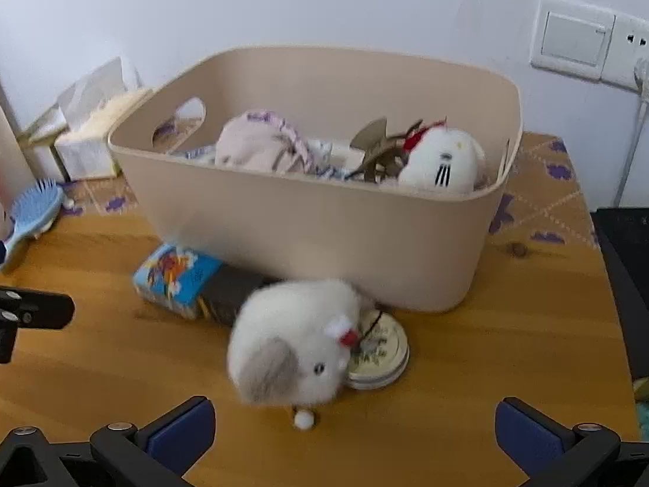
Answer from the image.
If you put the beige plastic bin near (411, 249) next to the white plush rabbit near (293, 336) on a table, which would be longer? The beige plastic bin
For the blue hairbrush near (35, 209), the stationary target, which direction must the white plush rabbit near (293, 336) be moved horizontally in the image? Left
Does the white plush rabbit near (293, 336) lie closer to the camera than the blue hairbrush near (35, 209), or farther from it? Closer
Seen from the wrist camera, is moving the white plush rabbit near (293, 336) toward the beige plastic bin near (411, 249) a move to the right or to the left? Right
